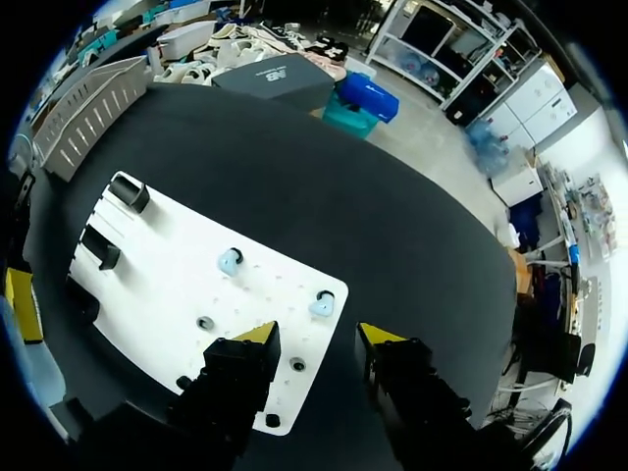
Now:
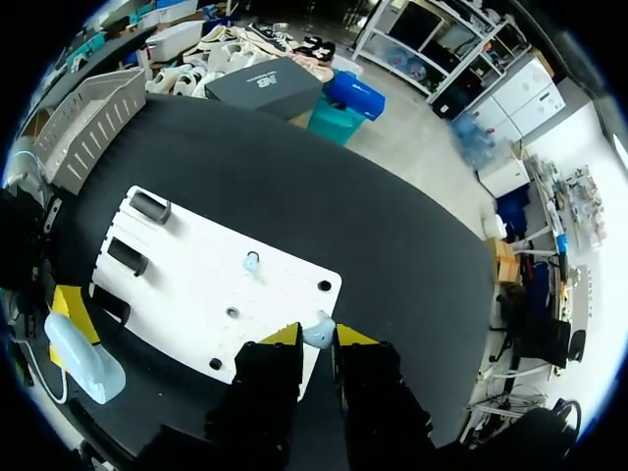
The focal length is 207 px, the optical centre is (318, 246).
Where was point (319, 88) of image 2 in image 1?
[331, 86]
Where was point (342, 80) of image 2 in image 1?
[356, 81]
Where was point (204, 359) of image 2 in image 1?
[172, 375]
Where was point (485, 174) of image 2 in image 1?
[498, 182]
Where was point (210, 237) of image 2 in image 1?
[188, 230]
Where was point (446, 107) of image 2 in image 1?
[460, 113]
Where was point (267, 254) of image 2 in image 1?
[253, 253]
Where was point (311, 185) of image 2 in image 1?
[315, 174]
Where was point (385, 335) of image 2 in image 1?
hidden
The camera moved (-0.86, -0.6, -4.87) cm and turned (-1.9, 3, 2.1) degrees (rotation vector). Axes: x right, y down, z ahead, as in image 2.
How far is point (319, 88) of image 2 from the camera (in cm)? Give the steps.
Same point in image 1: (331, 86)
Lens distortion: too large to triangulate
Depth ≈ 53.3 cm
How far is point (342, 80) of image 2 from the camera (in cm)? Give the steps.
Same point in image 1: (356, 81)
Lens distortion: too large to triangulate
Depth ≈ 85.8 cm
